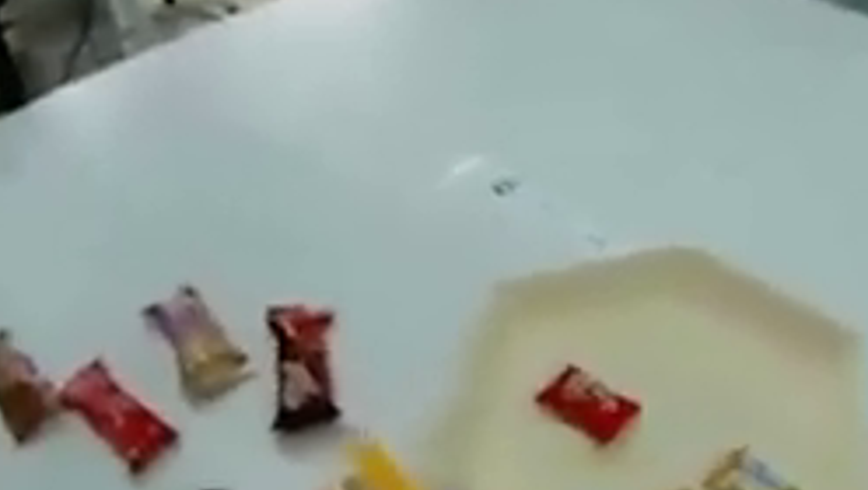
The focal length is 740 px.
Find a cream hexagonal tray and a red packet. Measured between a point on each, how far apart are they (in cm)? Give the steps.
Cream hexagonal tray: at (726, 358), depth ≈ 36.0 cm
Red packet: at (600, 411), depth ≈ 33.3 cm
Difference across the image ≈ 7.7 cm
Depth difference = 36.0 − 33.3 = 2.7 cm
Total distance = √(difference across the image² + depth difference²) = √(7.7² + 2.7²) = 8.2 cm
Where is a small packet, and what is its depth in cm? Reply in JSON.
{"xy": [96, 393], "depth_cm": 36.3}
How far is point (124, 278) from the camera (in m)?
0.458
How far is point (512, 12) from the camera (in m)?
0.769
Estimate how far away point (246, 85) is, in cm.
66.8
